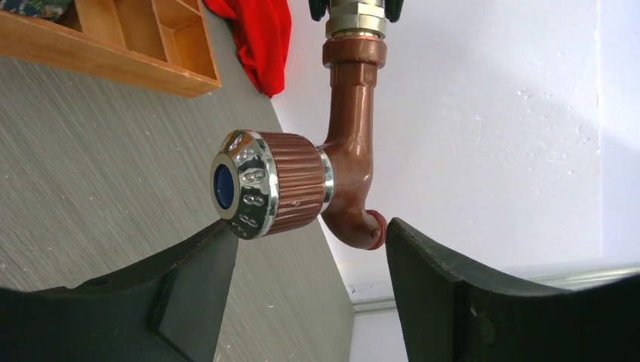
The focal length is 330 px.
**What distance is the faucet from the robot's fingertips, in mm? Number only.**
45

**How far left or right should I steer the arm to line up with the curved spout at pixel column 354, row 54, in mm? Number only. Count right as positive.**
19

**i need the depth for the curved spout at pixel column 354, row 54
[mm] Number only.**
133

